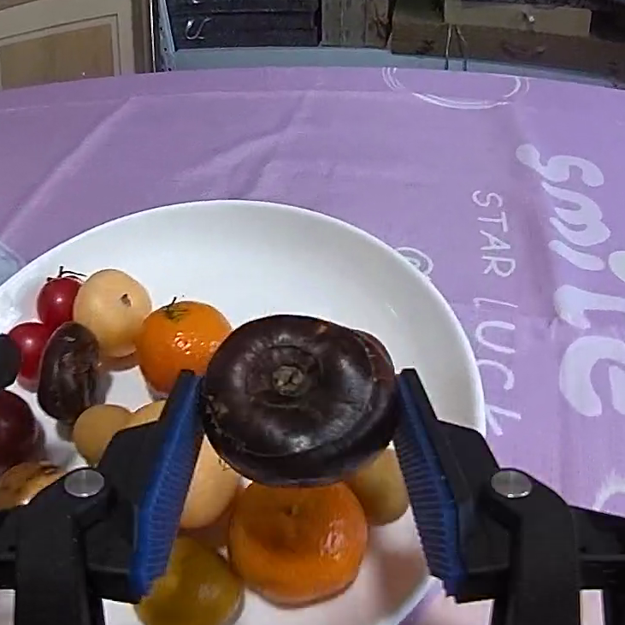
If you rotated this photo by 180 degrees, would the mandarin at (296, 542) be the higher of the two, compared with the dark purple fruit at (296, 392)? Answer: yes
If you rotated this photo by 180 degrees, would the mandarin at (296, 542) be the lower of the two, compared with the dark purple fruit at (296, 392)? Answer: no
